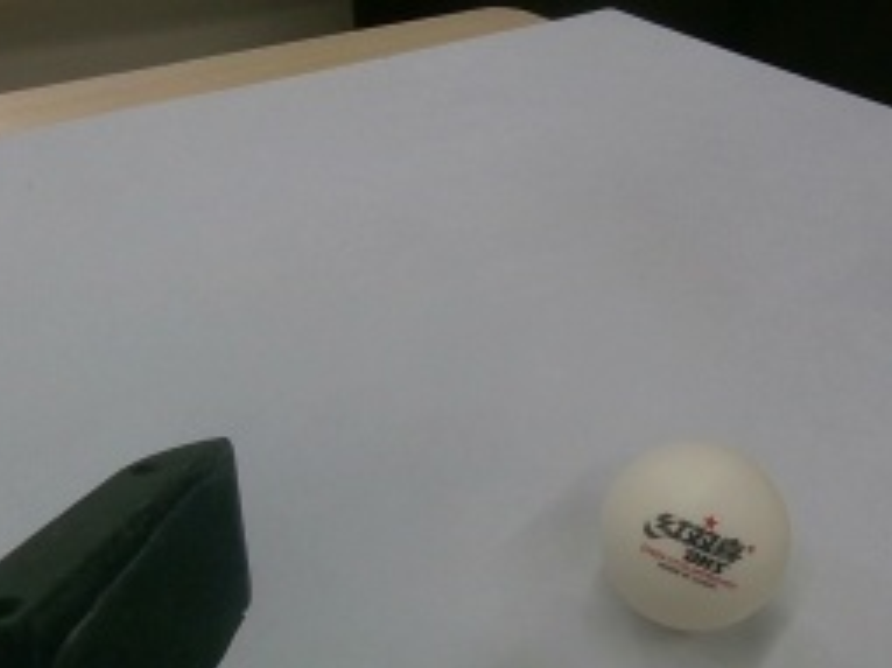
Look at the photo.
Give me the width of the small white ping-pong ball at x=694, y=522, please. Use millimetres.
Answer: 36
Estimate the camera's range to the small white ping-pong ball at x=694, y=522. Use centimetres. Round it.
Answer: 14
